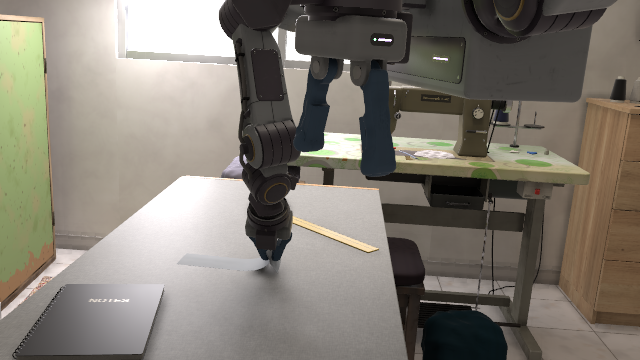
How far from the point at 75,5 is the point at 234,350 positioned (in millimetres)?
2528

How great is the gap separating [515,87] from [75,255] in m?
2.801

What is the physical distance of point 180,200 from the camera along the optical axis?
4.686ft

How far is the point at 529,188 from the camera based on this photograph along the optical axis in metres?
2.059

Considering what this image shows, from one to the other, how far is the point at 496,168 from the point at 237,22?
4.581ft

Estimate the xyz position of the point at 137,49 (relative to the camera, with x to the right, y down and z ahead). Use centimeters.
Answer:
(-90.1, -64.4, 291.1)

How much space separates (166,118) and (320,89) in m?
2.594

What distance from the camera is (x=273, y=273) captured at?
40.27 inches

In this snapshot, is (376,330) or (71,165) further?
(71,165)

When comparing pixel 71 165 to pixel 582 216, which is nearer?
pixel 582 216

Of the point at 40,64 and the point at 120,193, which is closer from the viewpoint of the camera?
the point at 40,64

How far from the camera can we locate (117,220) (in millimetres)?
3050

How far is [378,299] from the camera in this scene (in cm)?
94.4

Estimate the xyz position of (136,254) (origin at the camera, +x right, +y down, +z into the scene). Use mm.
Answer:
(-334, 136, 1073)

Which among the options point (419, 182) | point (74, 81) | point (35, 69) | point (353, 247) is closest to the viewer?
point (353, 247)

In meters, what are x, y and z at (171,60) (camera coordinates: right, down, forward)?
(-0.725, -0.584, 2.880)

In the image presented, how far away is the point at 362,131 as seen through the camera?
39.3cm

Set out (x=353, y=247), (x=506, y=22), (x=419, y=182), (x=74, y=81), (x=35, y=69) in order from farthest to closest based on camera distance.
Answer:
(x=74, y=81), (x=35, y=69), (x=419, y=182), (x=353, y=247), (x=506, y=22)

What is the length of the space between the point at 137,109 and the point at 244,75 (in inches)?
87.54

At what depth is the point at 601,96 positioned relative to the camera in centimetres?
277.5

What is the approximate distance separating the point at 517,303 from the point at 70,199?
222.3 cm

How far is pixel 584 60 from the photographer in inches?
27.76

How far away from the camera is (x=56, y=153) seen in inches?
117.51
